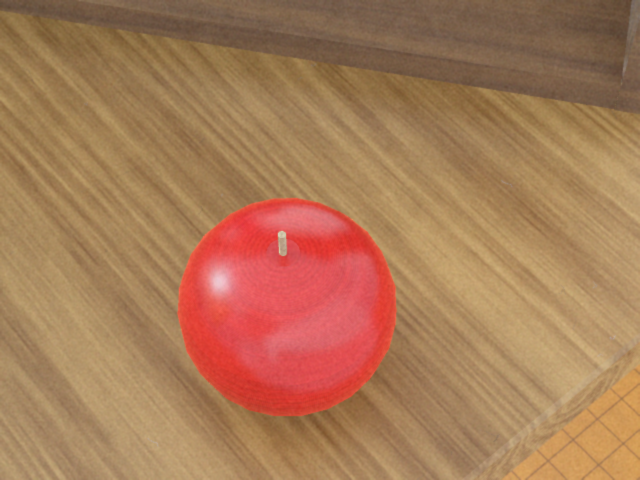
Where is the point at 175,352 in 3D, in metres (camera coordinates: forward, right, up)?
(0.456, -0.052, -0.040)

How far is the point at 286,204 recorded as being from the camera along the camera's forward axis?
16.36 inches

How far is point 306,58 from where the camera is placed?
0.529 meters

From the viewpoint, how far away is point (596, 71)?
50.5cm

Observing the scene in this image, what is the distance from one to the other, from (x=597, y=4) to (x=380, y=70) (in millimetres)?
93

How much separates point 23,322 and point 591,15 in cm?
25.6

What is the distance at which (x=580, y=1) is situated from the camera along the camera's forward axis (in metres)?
0.526

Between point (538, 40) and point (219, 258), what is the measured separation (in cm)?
18.5

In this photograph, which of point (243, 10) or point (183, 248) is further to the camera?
point (243, 10)

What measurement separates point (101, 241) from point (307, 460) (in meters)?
0.119

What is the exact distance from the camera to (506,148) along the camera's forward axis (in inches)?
19.79

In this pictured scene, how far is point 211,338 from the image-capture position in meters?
0.400

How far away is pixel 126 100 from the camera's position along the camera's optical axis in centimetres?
52.0

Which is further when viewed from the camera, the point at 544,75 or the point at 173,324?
the point at 544,75

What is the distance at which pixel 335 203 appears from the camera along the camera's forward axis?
1.607 ft

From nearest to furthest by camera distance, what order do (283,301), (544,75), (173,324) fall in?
1. (283,301)
2. (173,324)
3. (544,75)

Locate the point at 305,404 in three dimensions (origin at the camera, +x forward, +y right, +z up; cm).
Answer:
(40.8, -0.5, -5.2)

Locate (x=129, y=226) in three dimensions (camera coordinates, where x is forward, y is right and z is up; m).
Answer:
(0.486, -0.072, 0.005)

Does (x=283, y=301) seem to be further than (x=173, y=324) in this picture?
No

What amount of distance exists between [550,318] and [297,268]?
0.370 ft

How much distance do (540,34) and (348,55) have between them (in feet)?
0.256

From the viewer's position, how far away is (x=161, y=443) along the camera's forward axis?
0.437m

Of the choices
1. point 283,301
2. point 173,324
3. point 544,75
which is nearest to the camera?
point 283,301
